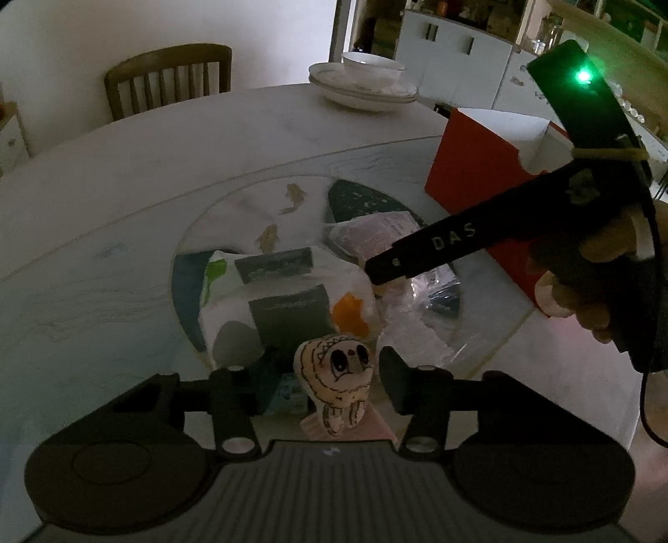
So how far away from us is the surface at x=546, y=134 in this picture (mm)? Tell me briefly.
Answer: 386 mm or so.
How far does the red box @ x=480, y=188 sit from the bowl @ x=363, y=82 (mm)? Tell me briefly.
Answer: Just about 320 mm.
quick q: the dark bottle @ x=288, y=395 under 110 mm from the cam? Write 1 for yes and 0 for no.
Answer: 0
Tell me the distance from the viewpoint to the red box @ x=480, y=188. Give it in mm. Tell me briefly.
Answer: Depth: 276 mm.
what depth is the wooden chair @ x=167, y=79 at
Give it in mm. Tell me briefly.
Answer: Estimated at 806 mm.
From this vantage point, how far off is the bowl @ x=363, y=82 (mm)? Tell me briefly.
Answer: Depth: 455 mm.
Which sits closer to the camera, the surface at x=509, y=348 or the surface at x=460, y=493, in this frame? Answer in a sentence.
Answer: The surface at x=460, y=493 is the nearer one.
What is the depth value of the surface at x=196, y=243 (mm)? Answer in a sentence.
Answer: I'd say 256 mm.
